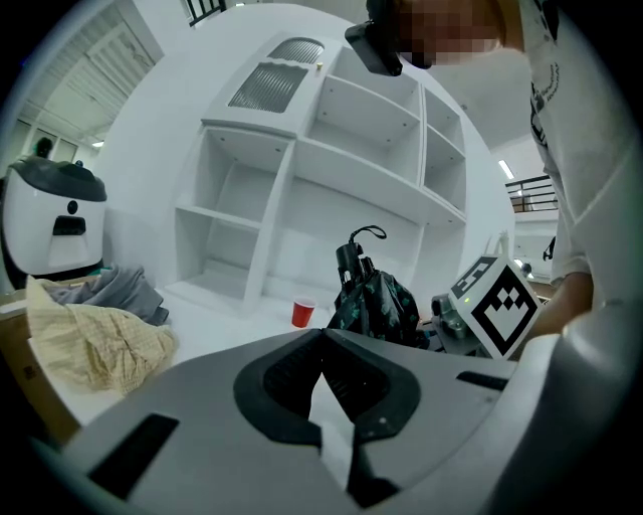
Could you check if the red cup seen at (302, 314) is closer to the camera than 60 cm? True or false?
true
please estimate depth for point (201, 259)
~53.7 cm
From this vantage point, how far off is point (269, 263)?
~61.9 cm
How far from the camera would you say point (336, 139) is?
~62.9 cm
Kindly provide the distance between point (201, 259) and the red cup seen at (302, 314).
~48.3 cm
